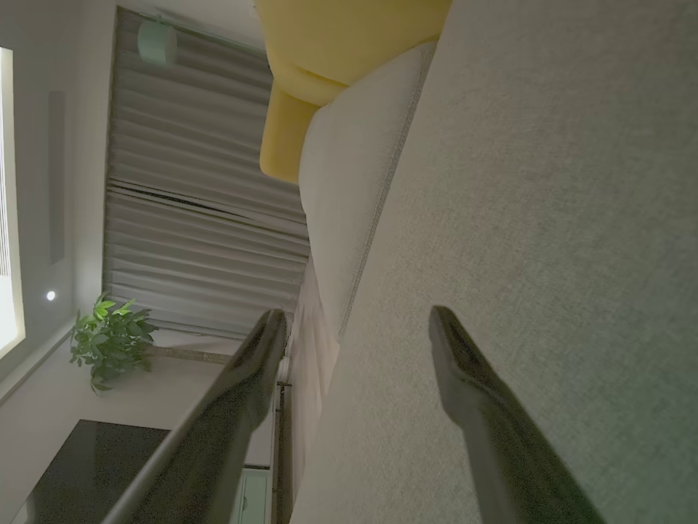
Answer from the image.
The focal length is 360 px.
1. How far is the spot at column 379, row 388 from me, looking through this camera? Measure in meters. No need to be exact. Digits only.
0.3
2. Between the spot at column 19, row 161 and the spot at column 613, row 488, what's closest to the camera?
spot at column 613, row 488
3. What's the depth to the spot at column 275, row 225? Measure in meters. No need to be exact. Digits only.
3.8
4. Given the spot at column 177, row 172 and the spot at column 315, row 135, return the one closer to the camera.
spot at column 315, row 135
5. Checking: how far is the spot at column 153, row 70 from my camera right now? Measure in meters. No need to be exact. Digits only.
3.2
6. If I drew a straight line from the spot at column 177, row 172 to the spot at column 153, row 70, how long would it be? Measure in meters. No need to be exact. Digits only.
0.9
